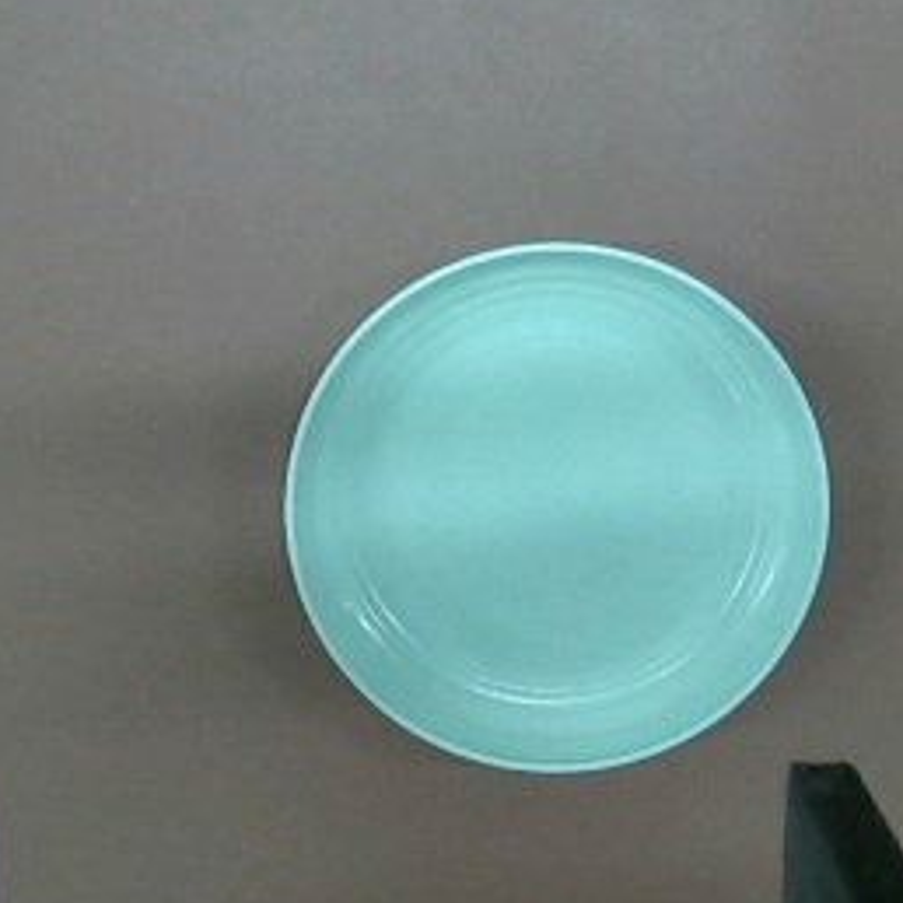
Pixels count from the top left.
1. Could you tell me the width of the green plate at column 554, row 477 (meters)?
0.195 m
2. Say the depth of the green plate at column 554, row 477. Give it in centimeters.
50.9 cm
